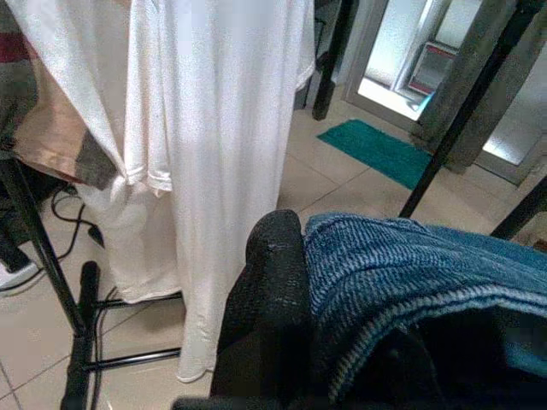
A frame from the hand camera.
The real-world distance between the point at (229,254) and the point at (254,107) is approximately 24 centimetres.
The real-world distance between the point at (257,237) and the point at (183,184) is approximately 33 centimetres.
The real-world distance between the point at (277,231) and the point at (294,36) is approximately 47 centimetres.
